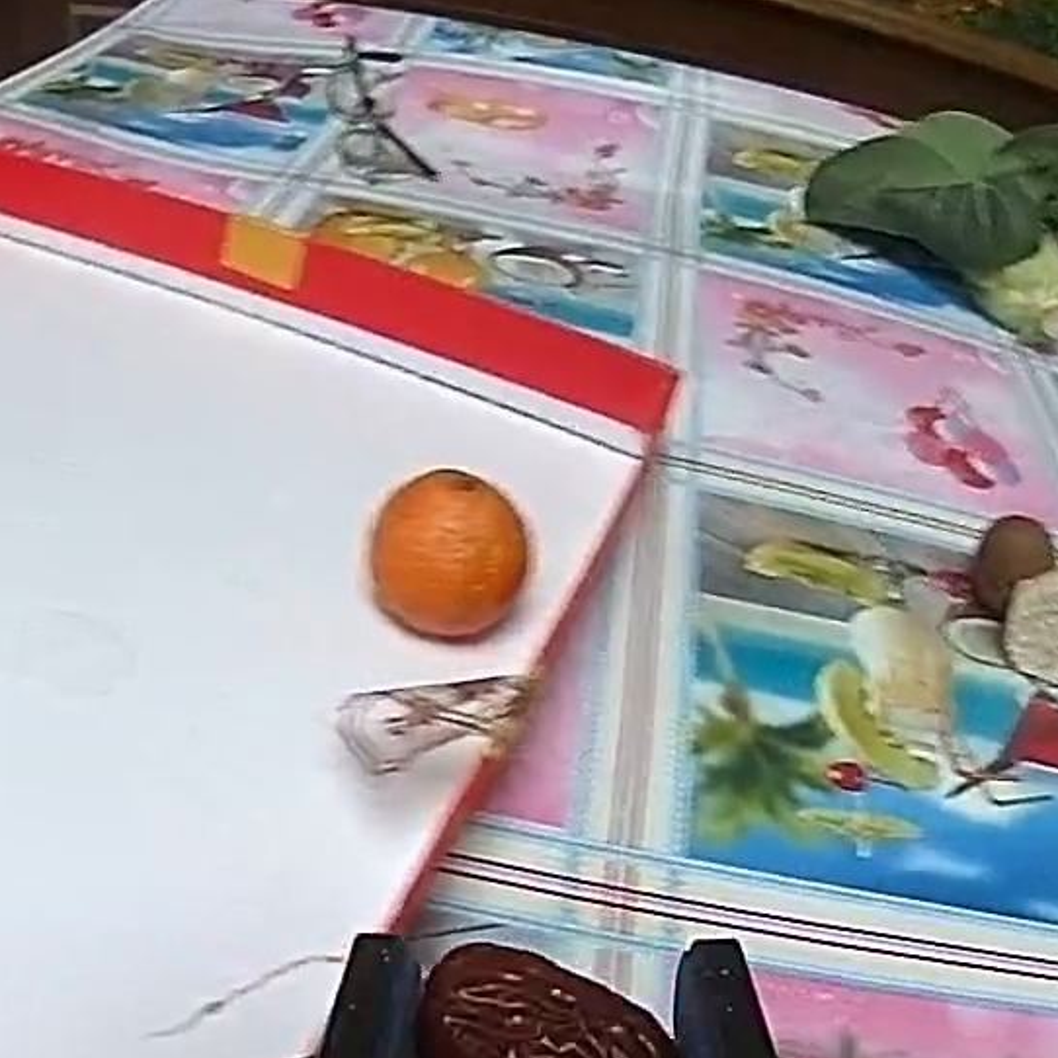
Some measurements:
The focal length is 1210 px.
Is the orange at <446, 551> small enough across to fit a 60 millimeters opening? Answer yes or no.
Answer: yes
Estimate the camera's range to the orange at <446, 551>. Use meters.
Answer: 0.228 meters
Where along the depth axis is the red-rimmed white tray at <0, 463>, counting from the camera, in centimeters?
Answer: 25.1 centimeters
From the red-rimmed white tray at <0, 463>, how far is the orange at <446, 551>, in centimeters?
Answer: 11.0 centimeters
